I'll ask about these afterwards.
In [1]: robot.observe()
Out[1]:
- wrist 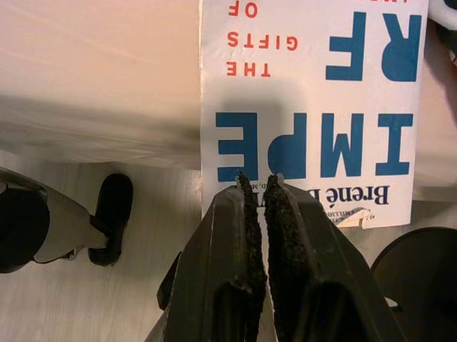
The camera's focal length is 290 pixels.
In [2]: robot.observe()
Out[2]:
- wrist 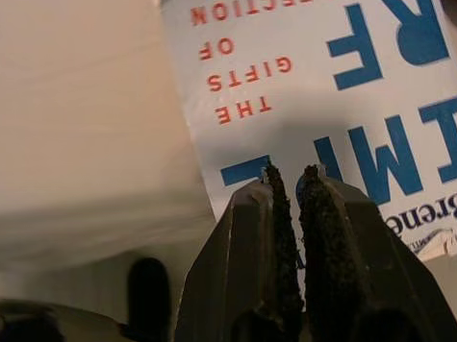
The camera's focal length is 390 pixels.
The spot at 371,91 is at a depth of 7.3 inches.
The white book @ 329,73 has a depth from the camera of 7.1 inches.
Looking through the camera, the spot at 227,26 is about 6.7 inches away.
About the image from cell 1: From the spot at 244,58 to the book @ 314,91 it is 1.8 inches.
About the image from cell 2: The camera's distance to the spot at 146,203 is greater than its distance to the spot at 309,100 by 1.5 inches.
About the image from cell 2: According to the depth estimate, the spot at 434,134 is 7.6 inches from the camera.
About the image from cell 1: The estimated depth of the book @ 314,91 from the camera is 6.8 inches.
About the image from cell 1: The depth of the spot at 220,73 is 6.3 inches.
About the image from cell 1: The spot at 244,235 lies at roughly 2.7 inches from the camera.
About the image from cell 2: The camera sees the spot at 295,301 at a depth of 2.6 inches.
